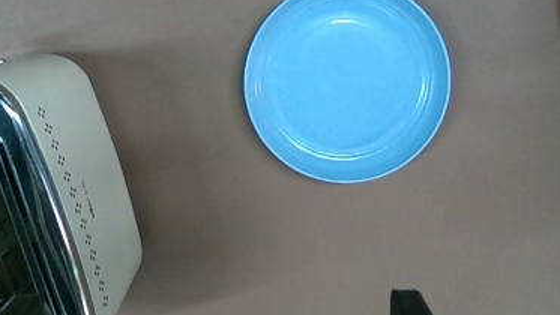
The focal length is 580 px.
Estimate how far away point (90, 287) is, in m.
0.438
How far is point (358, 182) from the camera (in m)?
0.576
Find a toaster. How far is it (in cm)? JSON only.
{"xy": [2, 143], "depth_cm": 40.8}
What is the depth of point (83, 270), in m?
0.432
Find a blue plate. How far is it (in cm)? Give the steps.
Pixel: (349, 65)
Opposite edges: (245, 81), (449, 81)
Size in the image = 449 - 245 = 204 px
Real size: about 19.7 cm
Depth = focal length * real size / size in the image = 580 * 19.7 / 204 = 56.0 cm
